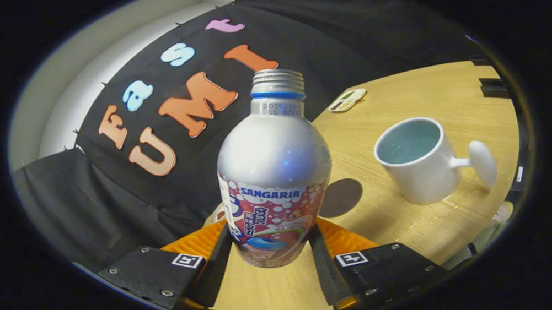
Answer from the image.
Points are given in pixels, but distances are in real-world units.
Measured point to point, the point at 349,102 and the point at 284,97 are 53 cm apart.
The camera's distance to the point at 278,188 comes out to 8 cm.
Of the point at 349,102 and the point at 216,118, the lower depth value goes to the point at 349,102.
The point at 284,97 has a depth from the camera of 9 cm.
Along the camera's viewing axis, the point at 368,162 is 28 cm out.
